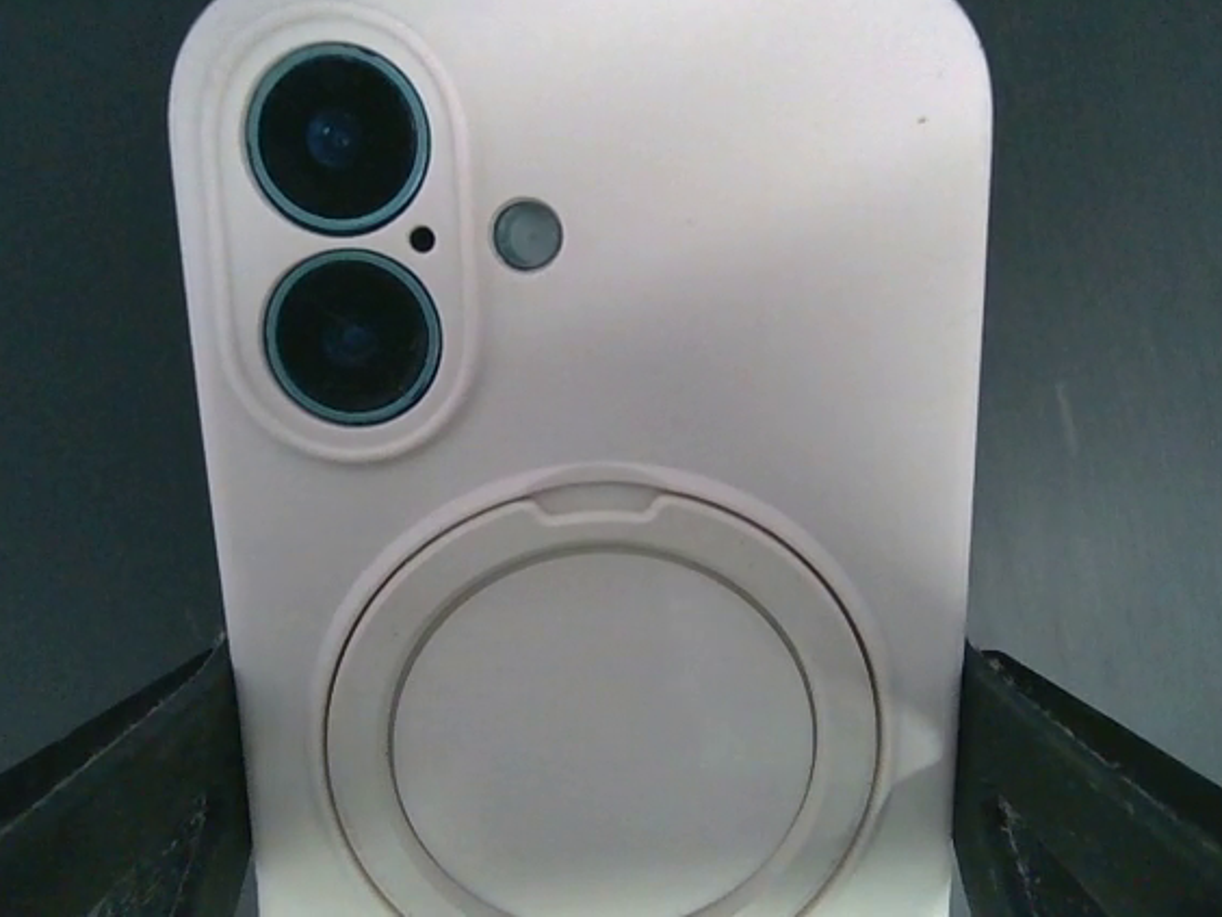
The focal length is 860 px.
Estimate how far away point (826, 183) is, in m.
0.08
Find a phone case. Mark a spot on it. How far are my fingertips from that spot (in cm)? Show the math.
Where the fingertips would meet: pixel (604, 696), depth ~ 9.6 cm
Phone case: pixel (599, 629), depth ~ 8.5 cm
Forward = object depth - fingertip depth = 8.5 - 9.6 = -1.1 cm
Right of the fingertips ~ -0.1 cm
Down from the fingertips ~ -1.0 cm
Straight-line distance = sqrt(forward**2 + right**2 + down**2) = sqrt((-1.1)**2 + (-0.1)**2 + (-1.0)**2) = 1.5 cm
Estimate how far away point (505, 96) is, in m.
0.08
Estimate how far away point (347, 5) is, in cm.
7.4
